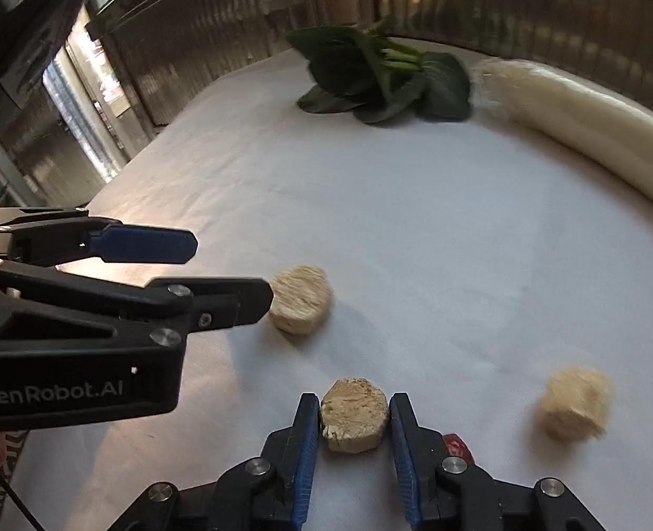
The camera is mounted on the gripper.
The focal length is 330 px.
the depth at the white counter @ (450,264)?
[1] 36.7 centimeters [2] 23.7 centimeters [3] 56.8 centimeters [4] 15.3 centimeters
4
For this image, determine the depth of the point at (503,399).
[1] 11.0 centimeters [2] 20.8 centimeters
1
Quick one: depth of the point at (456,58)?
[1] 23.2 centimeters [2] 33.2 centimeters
1
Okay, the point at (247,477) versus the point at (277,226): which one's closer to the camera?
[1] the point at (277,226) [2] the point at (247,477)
2
